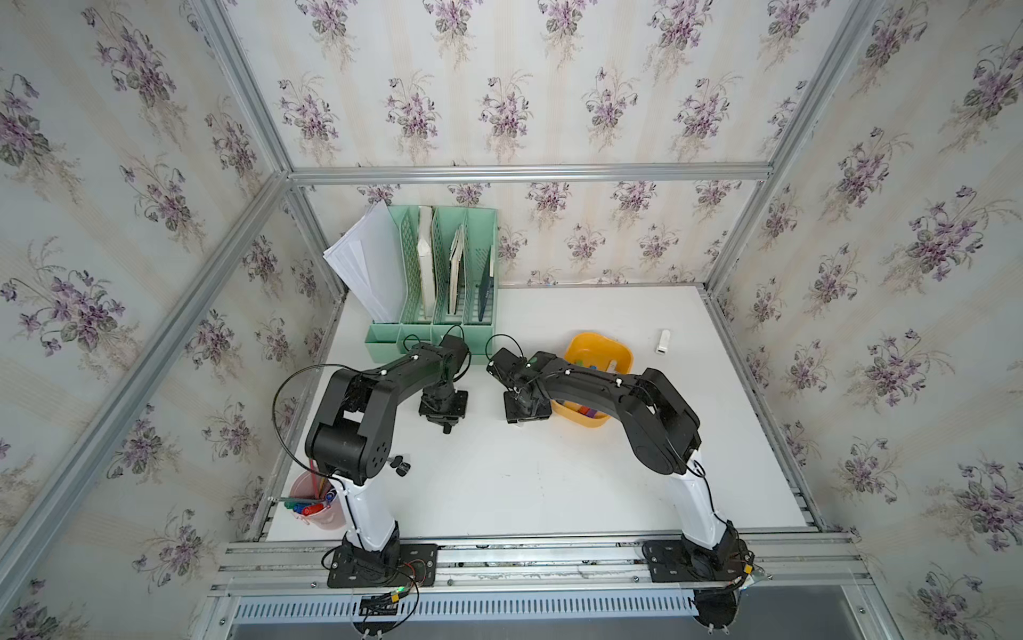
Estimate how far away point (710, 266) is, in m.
1.23
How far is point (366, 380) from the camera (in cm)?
54.1
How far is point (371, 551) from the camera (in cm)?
62.5
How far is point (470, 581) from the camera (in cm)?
73.9
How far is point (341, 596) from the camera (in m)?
0.73
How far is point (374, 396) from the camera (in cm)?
51.0
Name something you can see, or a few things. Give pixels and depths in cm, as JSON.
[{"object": "white usb drive", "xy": [445, 470], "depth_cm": 102.6}, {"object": "white usb drive", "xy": [508, 432], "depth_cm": 92.4}, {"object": "white paper stack", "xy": [371, 258], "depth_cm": 96.5}, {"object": "aluminium front rail", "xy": [495, 568], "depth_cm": 75.5}, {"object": "black binder clips", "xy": [403, 470], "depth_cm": 85.8}]
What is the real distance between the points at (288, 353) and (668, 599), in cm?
100.4
